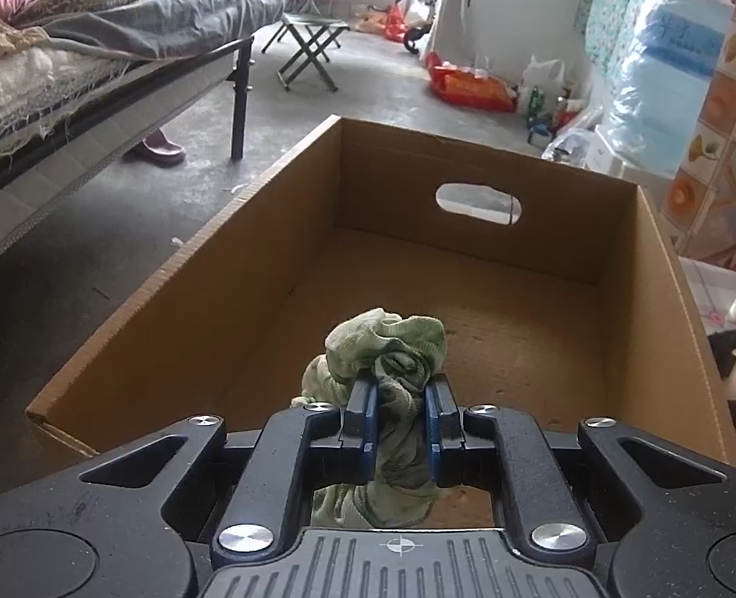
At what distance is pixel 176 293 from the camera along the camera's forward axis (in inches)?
9.66

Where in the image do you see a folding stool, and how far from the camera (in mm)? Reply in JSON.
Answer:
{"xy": [311, 51], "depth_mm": 1999}

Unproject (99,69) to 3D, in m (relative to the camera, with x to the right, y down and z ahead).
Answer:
(-0.365, -0.297, 0.596)

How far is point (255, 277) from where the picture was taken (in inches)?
13.14

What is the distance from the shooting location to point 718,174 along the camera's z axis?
0.695 m

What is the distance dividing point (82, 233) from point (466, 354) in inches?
39.59

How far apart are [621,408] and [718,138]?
630mm

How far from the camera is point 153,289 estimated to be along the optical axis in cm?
22.9

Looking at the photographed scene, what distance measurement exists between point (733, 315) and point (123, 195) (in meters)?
1.281

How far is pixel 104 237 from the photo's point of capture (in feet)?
3.502

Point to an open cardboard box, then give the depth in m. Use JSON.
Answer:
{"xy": [668, 303], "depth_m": 0.285}

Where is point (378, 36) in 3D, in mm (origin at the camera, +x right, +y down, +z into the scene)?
(48, -1648, 3054)

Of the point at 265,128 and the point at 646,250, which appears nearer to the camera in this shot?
the point at 646,250

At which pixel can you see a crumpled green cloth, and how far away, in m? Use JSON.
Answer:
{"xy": [382, 354], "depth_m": 0.123}

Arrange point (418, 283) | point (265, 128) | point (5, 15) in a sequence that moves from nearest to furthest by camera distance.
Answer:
point (418, 283) → point (5, 15) → point (265, 128)

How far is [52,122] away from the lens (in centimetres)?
53.4

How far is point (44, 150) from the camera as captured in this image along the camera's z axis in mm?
604

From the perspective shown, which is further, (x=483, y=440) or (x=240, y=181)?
(x=240, y=181)

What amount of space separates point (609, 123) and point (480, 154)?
2.567ft

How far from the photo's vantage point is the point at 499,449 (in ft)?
0.271
